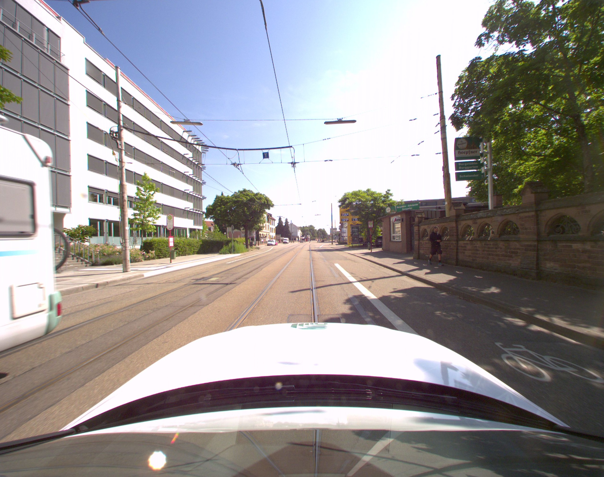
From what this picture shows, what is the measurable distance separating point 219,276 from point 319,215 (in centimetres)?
5258

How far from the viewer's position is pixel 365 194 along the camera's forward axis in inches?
1364

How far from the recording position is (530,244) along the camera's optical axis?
22.0 feet

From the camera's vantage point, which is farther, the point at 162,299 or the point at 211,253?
the point at 211,253

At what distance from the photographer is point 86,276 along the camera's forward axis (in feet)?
11.0

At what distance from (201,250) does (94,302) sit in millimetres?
26737

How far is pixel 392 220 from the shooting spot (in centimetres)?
1842

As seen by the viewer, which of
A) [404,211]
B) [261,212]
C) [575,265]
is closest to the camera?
[575,265]

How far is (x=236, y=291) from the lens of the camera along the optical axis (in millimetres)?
7077

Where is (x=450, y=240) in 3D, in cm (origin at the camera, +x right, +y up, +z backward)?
(665, -13, -1044)

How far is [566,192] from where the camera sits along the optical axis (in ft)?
26.3

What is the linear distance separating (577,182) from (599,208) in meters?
4.24

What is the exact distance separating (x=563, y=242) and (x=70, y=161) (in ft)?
34.3

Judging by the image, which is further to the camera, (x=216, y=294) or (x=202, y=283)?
(x=202, y=283)

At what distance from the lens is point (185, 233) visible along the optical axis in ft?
130

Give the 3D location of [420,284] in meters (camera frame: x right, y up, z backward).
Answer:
(3.93, -1.59, -7.79)

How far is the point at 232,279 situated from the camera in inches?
377

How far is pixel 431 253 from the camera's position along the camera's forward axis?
36.0 feet

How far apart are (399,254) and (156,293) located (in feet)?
51.9

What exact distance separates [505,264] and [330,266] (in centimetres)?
740

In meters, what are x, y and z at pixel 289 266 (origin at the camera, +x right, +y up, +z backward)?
(-0.97, -1.71, -13.37)

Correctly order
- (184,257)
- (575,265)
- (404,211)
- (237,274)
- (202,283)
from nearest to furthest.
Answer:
1. (575,265)
2. (202,283)
3. (237,274)
4. (404,211)
5. (184,257)
